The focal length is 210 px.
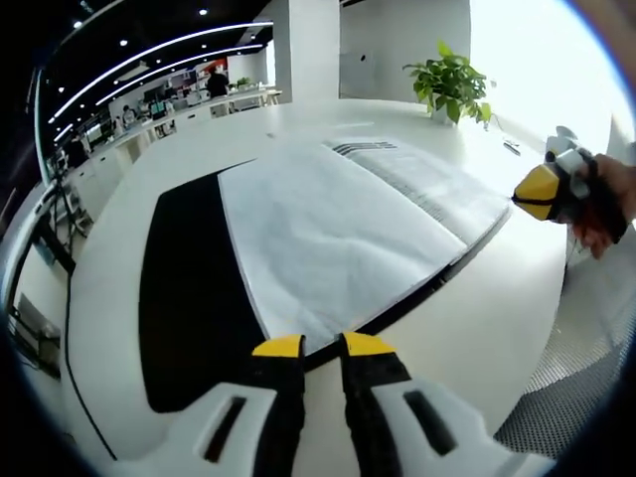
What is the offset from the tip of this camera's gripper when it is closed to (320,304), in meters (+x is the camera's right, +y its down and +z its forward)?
(-0.004, -0.013, 0.025)

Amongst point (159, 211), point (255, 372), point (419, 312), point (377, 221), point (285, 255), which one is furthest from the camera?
point (159, 211)

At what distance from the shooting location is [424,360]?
110 millimetres

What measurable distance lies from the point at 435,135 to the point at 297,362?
0.641 metres

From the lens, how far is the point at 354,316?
134mm

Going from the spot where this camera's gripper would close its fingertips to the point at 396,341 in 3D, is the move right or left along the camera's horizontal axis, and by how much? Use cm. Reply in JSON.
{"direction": "right", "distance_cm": 4.7}

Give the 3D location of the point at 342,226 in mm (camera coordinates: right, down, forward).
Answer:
(20, -12, 194)

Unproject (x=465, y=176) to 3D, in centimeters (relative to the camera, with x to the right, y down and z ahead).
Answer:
(23.7, -10.3, 27.2)

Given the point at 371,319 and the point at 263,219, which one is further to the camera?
the point at 263,219

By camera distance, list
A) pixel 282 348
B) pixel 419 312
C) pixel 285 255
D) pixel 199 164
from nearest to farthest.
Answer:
pixel 282 348, pixel 419 312, pixel 285 255, pixel 199 164

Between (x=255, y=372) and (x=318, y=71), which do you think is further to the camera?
(x=318, y=71)

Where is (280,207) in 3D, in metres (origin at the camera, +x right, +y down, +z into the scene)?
(-0.043, -0.034, 0.222)

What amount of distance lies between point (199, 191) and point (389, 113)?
742mm

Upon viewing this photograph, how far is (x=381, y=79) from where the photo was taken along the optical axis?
7.672 feet

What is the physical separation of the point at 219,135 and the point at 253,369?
610 millimetres

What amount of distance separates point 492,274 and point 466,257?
0.034m

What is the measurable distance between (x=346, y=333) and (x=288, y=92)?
3.006 m

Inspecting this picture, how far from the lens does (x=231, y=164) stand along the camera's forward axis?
0.326m

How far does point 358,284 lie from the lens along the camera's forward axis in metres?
0.150

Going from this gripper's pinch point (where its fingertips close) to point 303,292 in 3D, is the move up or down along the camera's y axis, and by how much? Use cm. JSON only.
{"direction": "up", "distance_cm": 2.0}

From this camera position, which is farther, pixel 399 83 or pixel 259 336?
pixel 399 83

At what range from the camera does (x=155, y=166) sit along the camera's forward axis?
1.277ft

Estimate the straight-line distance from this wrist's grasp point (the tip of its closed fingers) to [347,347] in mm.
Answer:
26

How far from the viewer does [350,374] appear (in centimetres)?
7.0

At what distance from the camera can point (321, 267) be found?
163 mm

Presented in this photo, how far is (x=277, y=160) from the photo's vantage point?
311mm

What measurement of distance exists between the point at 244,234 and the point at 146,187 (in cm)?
31.6
